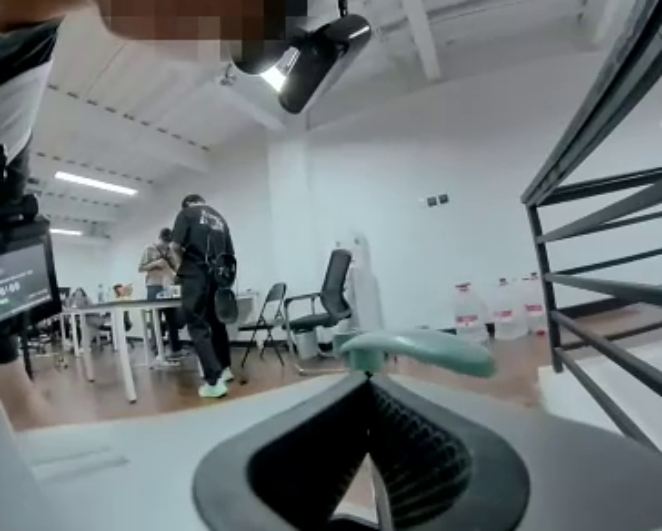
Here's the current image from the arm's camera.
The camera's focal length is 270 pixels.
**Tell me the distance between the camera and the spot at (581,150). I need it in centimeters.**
42

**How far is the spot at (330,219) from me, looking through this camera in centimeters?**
274

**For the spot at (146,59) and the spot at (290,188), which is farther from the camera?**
spot at (290,188)

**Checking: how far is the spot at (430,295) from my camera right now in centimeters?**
235

